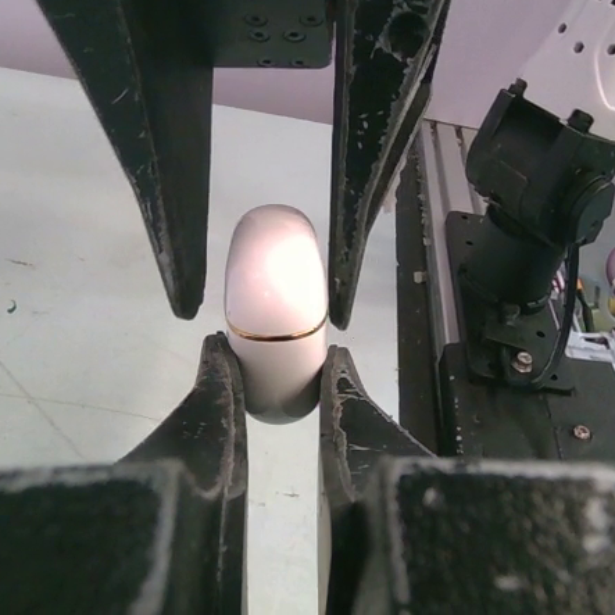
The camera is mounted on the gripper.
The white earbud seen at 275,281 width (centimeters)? approximately 2.1 centimeters
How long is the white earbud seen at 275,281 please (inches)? approximately 1.9 inches
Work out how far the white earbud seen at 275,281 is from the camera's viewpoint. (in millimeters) approximately 122 millimeters
